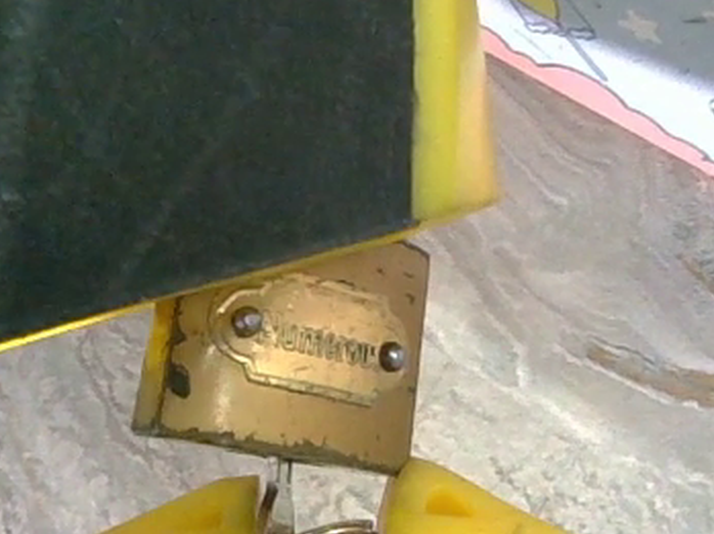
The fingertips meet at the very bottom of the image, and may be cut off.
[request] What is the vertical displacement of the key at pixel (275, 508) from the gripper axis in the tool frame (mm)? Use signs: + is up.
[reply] +8
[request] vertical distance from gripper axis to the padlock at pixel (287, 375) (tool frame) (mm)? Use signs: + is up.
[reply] +23
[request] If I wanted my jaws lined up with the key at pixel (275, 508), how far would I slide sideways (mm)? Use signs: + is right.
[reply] -5
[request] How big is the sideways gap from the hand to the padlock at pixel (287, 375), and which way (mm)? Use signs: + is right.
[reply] -3
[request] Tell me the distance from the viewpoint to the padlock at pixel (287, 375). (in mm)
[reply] 80
